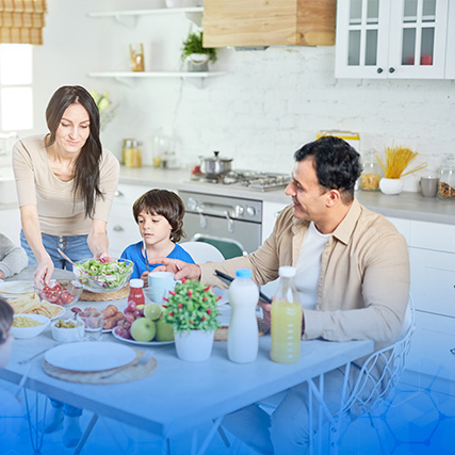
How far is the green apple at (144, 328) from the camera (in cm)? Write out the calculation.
Endpoints: (129, 329), (156, 329)
Actual span ≈ 6.6 cm
Span in pixels = 156 - 129 = 27 px
Focal length ≈ 810 px
Depth = focal length * actual span / span in pixels = 810 * 6.6 / 27 = 198.0 cm
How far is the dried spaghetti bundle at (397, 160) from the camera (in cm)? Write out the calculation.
Endpoints: (380, 167), (417, 151)
Actual span ≈ 21.1 cm
Span in pixels = sqrt((417 - 380)^2 + (167 - 151)^2) = 40 px
Depth = focal length * actual span / span in pixels = 810 * 21.1 / 40 = 427.3 cm
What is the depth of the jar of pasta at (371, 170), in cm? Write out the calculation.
Endpoints: (374, 149), (368, 190)
Actual span ≈ 22.7 cm
Span in pixels = sqrt((374 - 368)^2 + (190 - 149)^2) = 41 px
Depth = focal length * actual span / span in pixels = 810 * 22.7 / 41 = 448.5 cm
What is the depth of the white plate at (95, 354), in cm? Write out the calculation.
Endpoints: (44, 358), (136, 355)
Actual span ≈ 22.3 cm
Span in pixels = sqrt((136 - 44)^2 + (358 - 355)^2) = 92 px
Depth = focal length * actual span / span in pixels = 810 * 22.3 / 92 = 196.3 cm
